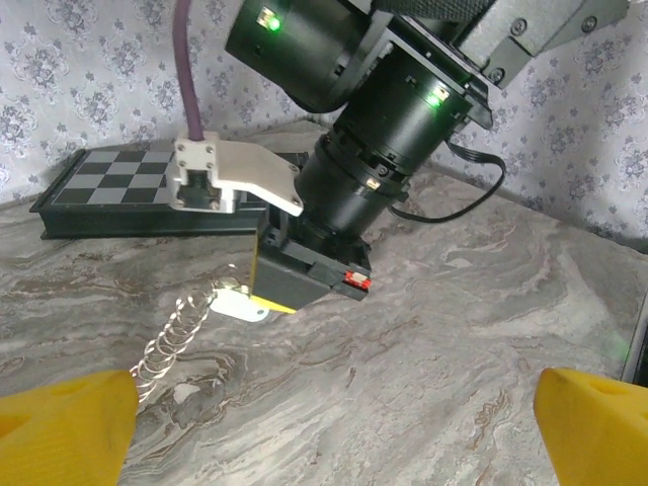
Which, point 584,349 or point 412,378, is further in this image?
point 584,349

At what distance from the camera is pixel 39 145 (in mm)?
570

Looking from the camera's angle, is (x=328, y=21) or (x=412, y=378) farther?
(x=412, y=378)

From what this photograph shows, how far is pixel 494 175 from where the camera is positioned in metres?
0.763

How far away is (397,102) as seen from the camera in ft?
0.653

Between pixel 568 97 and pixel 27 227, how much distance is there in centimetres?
81.4

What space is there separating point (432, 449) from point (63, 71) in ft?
2.160

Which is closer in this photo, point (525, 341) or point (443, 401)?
point (443, 401)

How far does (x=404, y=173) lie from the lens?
223 mm

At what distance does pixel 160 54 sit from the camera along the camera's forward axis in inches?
25.38

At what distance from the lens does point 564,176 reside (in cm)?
68.1

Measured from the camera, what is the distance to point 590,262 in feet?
1.792

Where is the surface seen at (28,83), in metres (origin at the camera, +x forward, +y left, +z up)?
(0.530, 0.405, 0.216)

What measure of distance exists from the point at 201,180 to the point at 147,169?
1.375ft

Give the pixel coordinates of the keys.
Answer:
[172,342]

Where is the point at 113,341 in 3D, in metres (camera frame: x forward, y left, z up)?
(0.378, 0.207, -0.094)

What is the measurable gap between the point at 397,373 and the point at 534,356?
148 mm

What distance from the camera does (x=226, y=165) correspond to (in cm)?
22.2
